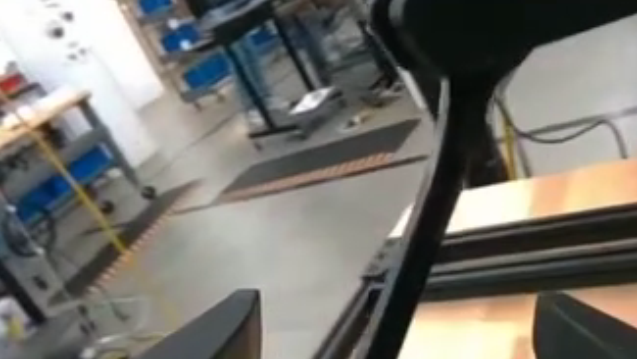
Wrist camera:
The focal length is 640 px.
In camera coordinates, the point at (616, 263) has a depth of 0.43m.
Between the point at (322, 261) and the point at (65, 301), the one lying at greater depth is the point at (65, 301).
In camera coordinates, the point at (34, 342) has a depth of 3.15m.
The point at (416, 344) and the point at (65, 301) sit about 3.39m from each other.
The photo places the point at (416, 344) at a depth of 0.48m.
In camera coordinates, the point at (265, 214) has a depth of 3.61m.
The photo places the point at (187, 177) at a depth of 5.15m.
